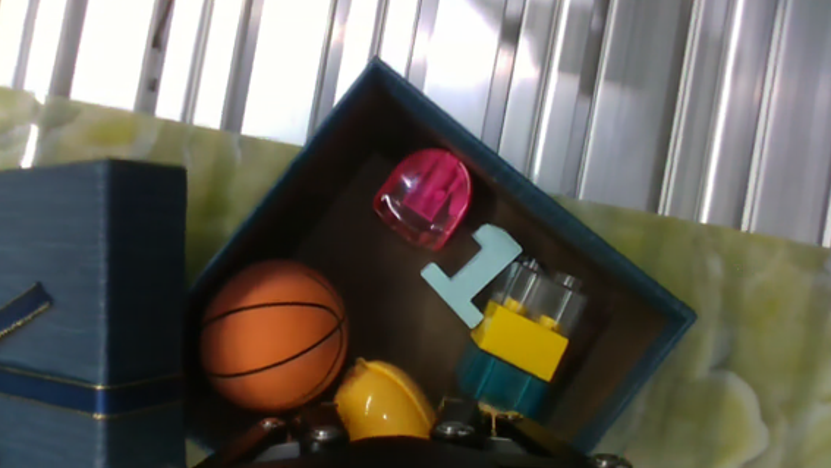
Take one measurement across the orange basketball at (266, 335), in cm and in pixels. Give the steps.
True size ~ 5.5 cm
Edge pixels: (201, 335), (346, 335)
Size in the image = 346 - 201 = 145 px
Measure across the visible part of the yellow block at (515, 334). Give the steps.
True size ~ 3.4 cm
Edge pixels: (484, 319), (560, 357)
Size in the image = sqrt((560 - 484)**2 + (357 - 319)**2) = 85 px
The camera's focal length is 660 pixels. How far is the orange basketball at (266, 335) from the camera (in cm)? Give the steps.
Depth = focal length * true size / size in the image = 660 * 5.5 / 145 = 25.0 cm
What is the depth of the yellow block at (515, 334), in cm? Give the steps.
Depth = focal length * true size / size in the image = 660 * 3.4 / 85 = 26.4 cm
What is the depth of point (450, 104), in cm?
30.7
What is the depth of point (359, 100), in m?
0.251
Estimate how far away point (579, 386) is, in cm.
27.5
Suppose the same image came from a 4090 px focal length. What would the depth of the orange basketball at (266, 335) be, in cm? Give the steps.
Depth = focal length * true size / size in the image = 4090 * 5.5 / 145 = 155.1 cm
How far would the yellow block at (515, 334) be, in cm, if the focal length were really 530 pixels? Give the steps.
Depth = focal length * true size / size in the image = 530 * 3.4 / 85 = 21.2 cm
